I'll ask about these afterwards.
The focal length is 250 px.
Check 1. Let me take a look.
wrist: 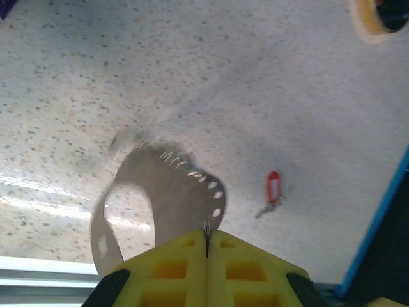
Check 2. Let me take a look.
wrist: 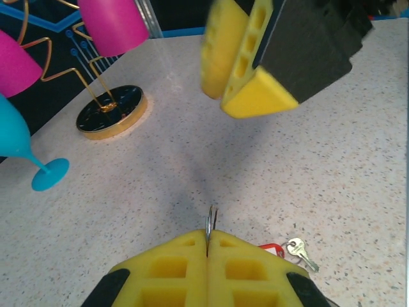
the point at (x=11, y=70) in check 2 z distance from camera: 36.8 cm.
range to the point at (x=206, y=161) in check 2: 36.9 cm.
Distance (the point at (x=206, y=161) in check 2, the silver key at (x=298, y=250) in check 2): 17.4 cm.
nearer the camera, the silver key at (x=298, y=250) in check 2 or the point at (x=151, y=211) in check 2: The silver key at (x=298, y=250) in check 2.
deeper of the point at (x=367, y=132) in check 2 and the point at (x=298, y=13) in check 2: The point at (x=367, y=132) in check 2.
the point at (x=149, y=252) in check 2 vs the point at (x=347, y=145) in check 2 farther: The point at (x=347, y=145) in check 2.
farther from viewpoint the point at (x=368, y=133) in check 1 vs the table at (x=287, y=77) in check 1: The point at (x=368, y=133) in check 1.
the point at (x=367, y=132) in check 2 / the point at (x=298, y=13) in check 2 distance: 27.8 cm.
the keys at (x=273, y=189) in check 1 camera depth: 36.6 cm.
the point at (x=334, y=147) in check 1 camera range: 41.9 cm.
